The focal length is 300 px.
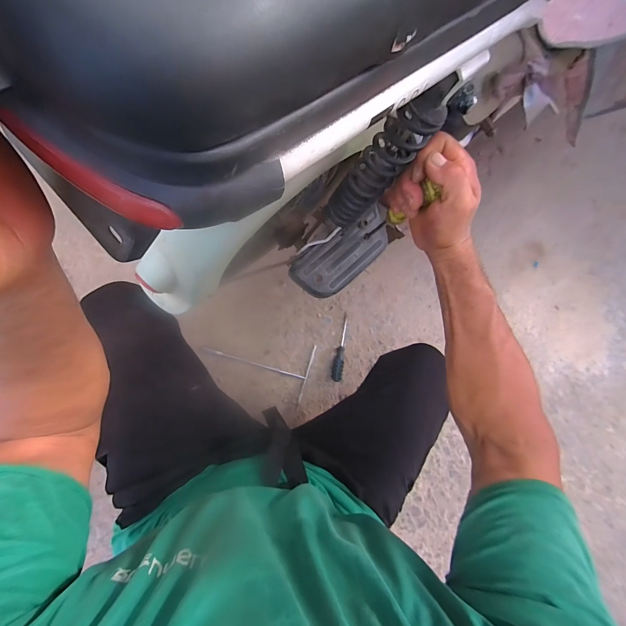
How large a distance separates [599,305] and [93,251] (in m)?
1.465

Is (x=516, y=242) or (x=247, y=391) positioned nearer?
(x=247, y=391)

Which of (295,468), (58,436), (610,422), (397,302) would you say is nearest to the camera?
(58,436)

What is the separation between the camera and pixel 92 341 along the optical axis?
24.8cm

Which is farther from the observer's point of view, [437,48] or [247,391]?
[247,391]

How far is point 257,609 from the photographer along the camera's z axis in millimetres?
183

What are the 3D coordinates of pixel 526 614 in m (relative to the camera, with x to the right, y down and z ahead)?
(0.144, 0.204, 0.199)

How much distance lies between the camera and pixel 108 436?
1.380ft

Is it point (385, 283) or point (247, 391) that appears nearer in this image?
point (247, 391)

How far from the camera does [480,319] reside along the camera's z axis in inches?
13.21

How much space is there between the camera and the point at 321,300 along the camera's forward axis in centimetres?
83.5

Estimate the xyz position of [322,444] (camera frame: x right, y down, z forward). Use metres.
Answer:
(0.015, 0.233, 0.518)

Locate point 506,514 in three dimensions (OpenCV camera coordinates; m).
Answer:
(0.162, 0.170, 0.251)

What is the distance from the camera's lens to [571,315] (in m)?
0.945

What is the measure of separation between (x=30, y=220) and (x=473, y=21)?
0.854 ft

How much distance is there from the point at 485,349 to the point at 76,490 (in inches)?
16.20

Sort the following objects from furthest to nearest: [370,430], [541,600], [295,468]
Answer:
[370,430] → [295,468] → [541,600]

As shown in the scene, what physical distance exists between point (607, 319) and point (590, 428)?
0.350 meters

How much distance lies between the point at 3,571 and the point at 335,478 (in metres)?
0.411

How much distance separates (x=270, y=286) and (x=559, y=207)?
965 millimetres

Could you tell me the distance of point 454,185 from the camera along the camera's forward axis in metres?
0.293

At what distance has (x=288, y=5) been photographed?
0.097 m

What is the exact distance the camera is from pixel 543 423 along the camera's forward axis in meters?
0.313
